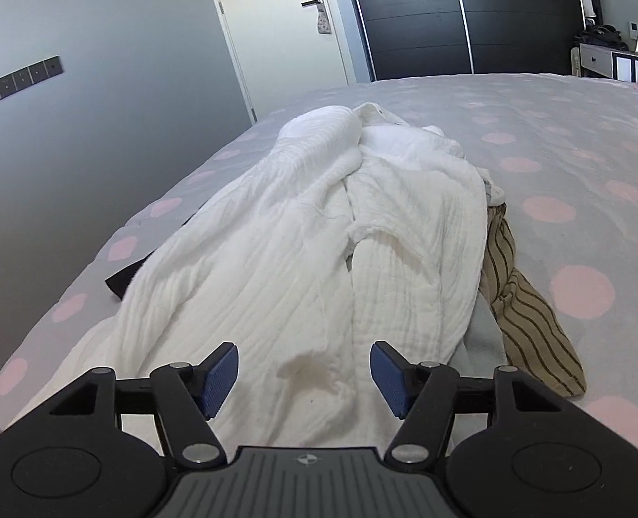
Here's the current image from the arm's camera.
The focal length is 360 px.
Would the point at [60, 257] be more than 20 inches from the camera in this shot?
Yes

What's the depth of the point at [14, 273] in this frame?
37.2 inches

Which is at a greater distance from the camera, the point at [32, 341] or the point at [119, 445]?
The point at [32, 341]

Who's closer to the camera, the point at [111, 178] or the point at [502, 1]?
The point at [111, 178]

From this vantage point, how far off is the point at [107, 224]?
54.6 inches

